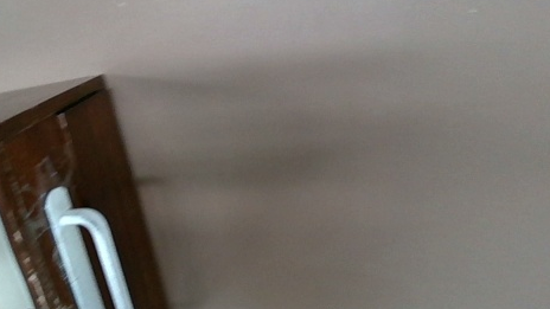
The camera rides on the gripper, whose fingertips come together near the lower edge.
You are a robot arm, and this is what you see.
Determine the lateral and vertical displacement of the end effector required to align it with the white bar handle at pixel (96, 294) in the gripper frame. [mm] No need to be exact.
Left 90 millimetres and down 112 millimetres
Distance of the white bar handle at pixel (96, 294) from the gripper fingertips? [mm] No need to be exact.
Roughly 265 millimetres
